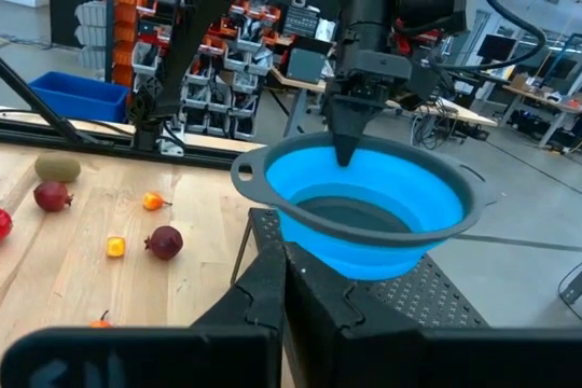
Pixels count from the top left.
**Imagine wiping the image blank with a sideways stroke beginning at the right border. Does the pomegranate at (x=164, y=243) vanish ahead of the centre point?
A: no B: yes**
A: no

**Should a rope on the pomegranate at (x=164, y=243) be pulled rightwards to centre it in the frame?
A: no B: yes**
B: yes

